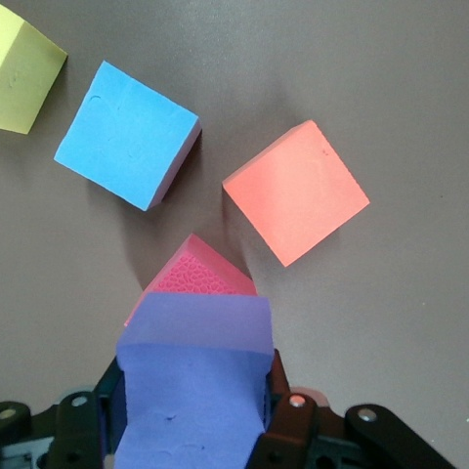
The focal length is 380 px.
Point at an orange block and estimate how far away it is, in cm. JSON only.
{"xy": [296, 191], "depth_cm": 21.4}
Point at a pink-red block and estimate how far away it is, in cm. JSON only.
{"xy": [200, 278], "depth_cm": 22.1}
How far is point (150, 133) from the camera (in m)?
0.209
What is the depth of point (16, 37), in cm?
19.9
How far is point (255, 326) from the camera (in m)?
0.146
